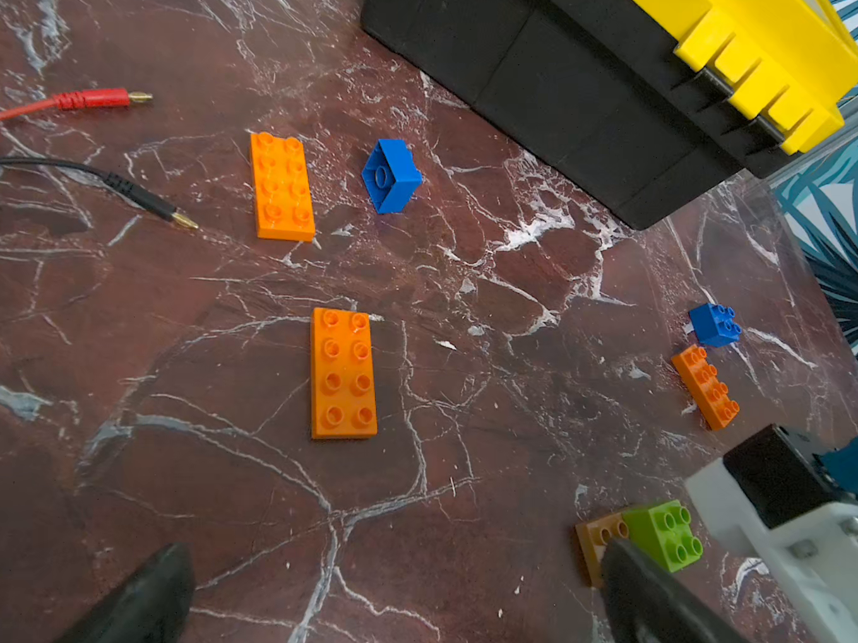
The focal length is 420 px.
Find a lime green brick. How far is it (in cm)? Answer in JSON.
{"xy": [659, 527], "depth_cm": 24.7}
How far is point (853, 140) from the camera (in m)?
0.646
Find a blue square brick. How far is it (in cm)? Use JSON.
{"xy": [390, 171], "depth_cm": 27.1}
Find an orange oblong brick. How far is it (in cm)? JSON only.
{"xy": [693, 366], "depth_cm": 36.4}
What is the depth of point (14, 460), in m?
0.158
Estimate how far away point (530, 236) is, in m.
0.352
